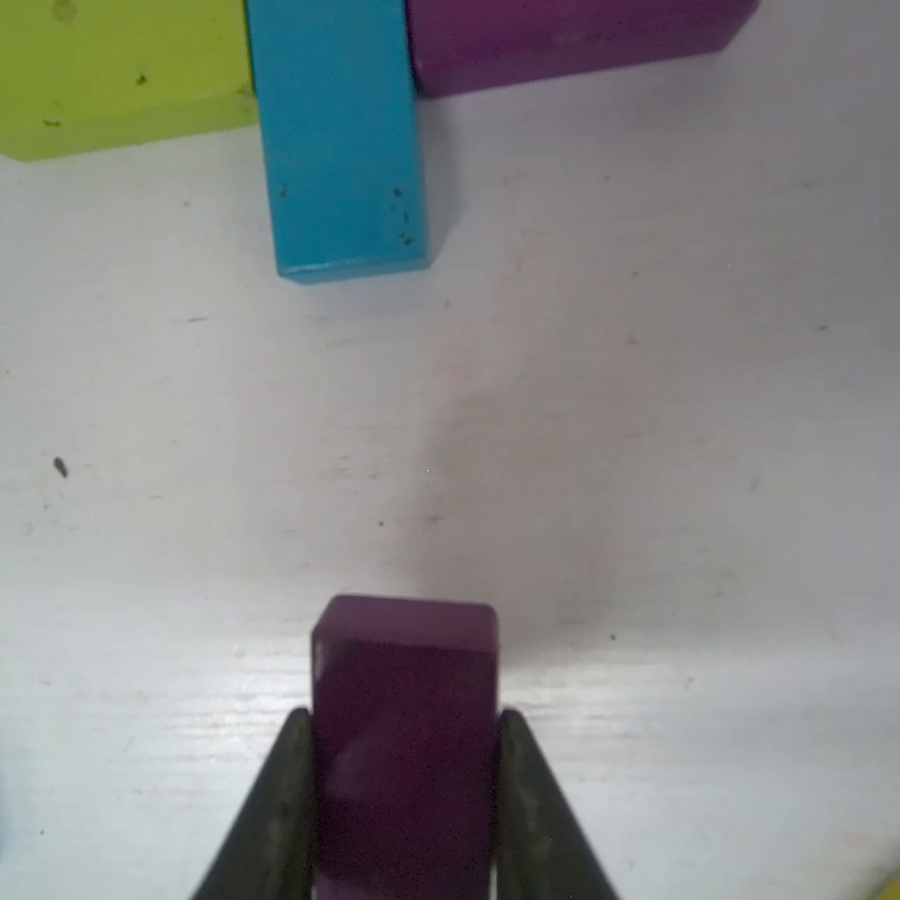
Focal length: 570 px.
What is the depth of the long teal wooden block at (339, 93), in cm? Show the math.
Actual size ≈ 2.9 cm
Endpoints: (258, 102), (412, 86)
Size in pixels = √((412 − 258)² + (102 − 86)²) = 155 px
Depth = focal length × actual size / size in pixels = 570 × 2.9 / 155 = 10.7 cm
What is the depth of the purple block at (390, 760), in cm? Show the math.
Actual size ≈ 2.6 cm
Endpoints: (315, 760), (493, 760)
Size in pixels = 493 − 315 = 178 px
Depth = focal length × actual size / size in pixels = 570 × 2.6 / 178 = 8.3 cm
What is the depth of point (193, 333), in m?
0.12
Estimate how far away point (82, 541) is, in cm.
13.3
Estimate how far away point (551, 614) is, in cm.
12.3
